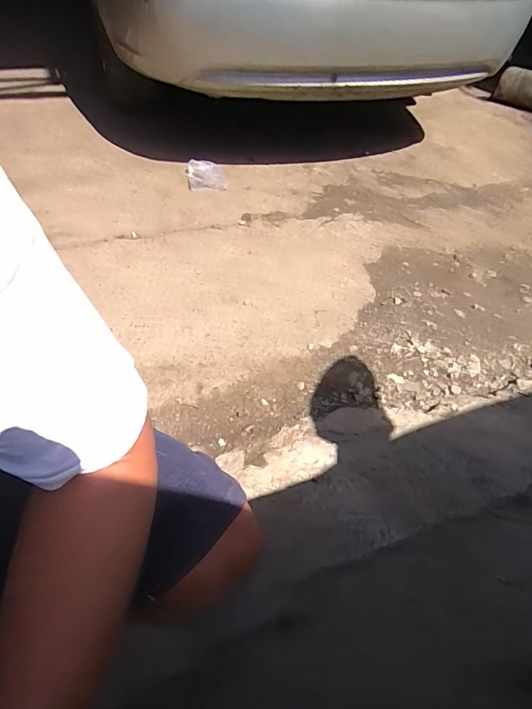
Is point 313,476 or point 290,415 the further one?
point 290,415

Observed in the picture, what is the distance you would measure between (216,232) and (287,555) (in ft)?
3.236

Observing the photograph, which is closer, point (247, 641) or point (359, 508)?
point (247, 641)

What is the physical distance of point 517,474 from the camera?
2.799 feet

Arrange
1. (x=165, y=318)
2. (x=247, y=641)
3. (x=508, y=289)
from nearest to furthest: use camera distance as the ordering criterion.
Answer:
(x=247, y=641)
(x=165, y=318)
(x=508, y=289)

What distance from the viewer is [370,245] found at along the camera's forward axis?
1.418 metres

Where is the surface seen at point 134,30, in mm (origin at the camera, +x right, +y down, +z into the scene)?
(-402, -988, 1302)

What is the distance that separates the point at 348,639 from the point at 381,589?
95mm

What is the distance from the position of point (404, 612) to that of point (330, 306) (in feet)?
2.499

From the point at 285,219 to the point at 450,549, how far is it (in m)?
1.098

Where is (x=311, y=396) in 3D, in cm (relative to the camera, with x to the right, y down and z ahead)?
(10.7, 9.9, 101.2)

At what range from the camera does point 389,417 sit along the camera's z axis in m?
0.956

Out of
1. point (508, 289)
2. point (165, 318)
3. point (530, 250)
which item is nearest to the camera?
point (165, 318)

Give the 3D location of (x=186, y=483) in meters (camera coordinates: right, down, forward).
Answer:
(-0.066, 0.108, 0.355)

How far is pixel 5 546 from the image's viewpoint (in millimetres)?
421

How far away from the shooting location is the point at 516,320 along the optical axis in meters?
1.217

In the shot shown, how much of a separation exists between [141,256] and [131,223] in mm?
179

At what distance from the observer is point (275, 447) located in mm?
880

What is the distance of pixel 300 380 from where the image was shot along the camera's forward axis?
1043mm

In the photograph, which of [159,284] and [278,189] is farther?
[278,189]

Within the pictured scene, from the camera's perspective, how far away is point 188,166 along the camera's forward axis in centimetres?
157.9

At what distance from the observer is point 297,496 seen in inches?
31.74

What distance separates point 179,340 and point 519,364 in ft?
2.869
